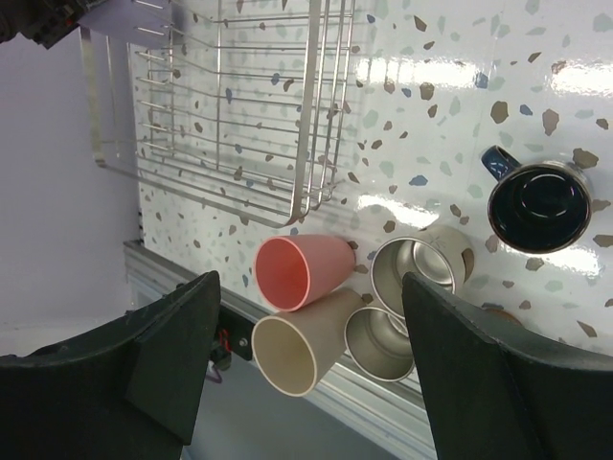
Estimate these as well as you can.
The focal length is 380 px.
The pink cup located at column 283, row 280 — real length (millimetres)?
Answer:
112
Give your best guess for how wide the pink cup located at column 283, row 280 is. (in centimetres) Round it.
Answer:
7
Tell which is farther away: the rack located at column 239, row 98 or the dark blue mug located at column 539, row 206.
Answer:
rack
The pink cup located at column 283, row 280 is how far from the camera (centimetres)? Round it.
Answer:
42
